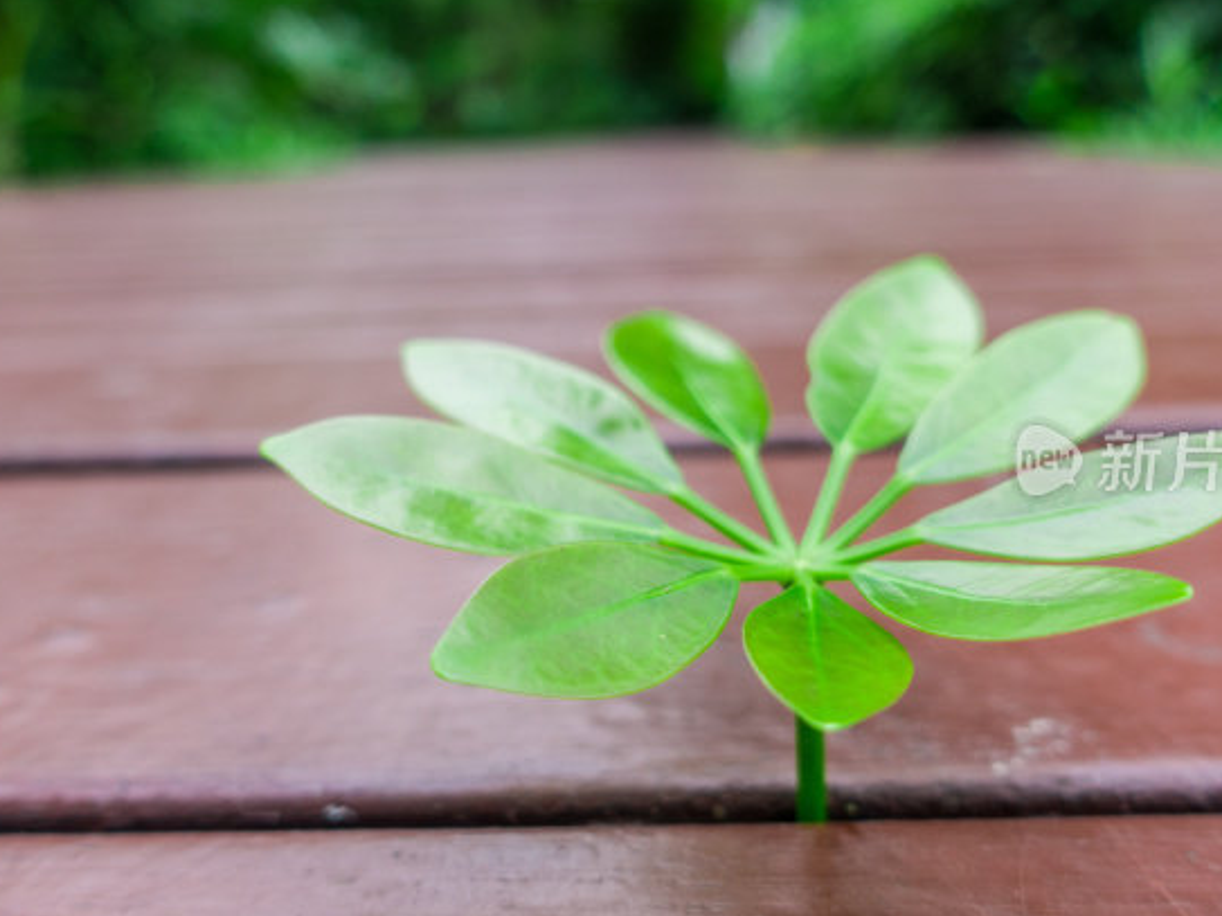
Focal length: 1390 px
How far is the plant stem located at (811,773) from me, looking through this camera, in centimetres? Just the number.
21
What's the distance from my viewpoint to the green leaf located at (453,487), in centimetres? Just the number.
20
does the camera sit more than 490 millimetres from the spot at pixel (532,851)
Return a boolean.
false
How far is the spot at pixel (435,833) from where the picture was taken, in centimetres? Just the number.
22
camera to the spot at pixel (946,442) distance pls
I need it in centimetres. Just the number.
22
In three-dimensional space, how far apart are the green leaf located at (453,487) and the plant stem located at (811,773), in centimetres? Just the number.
7
